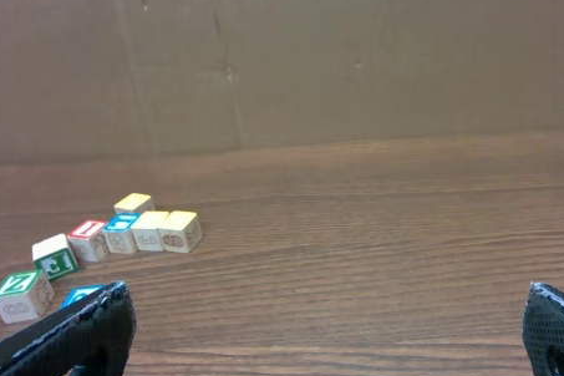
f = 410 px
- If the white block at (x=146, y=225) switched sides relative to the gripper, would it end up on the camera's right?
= yes
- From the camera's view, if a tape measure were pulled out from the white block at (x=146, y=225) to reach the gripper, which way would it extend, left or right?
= right
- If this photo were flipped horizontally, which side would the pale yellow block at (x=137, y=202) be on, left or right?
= right
